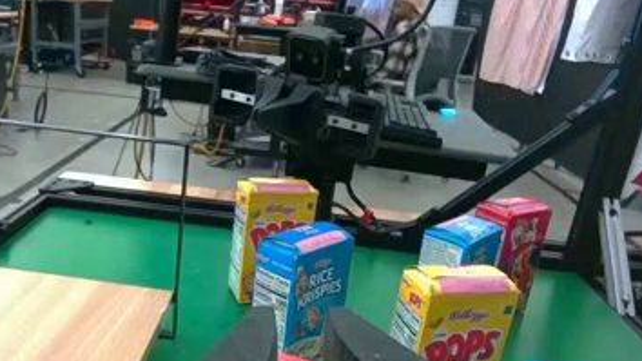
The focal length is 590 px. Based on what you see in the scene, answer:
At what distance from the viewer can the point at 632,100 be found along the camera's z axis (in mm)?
756

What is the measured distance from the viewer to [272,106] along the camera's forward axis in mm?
577

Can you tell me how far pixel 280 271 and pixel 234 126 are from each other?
248 millimetres

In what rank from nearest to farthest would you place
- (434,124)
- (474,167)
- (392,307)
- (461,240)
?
1. (461,240)
2. (392,307)
3. (474,167)
4. (434,124)

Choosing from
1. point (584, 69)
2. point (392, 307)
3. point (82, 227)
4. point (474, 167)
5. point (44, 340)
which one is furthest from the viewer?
point (584, 69)

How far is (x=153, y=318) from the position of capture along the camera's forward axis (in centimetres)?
45.5

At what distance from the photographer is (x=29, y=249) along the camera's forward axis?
634 millimetres

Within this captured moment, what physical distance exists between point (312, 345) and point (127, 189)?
47.6cm

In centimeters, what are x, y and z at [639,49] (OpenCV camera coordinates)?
(36.5, -14.9, 74.2)

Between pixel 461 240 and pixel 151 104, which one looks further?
pixel 151 104

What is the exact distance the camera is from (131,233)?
2.352 ft

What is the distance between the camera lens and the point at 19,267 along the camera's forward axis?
58.8 cm

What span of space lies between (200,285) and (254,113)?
0.628 ft

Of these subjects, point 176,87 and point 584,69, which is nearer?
point 176,87

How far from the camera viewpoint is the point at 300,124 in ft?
1.947

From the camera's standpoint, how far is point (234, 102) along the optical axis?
0.634 meters

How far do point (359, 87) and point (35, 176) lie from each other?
10.203 ft

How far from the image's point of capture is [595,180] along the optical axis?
2.571 feet

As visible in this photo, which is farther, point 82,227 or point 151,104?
point 151,104

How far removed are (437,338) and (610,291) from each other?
417mm

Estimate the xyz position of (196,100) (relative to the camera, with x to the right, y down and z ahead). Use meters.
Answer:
(-0.257, -0.163, 1.201)

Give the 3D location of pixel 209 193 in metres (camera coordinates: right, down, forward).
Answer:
(-0.170, 0.020, 0.879)

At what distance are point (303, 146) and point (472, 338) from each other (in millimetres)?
262
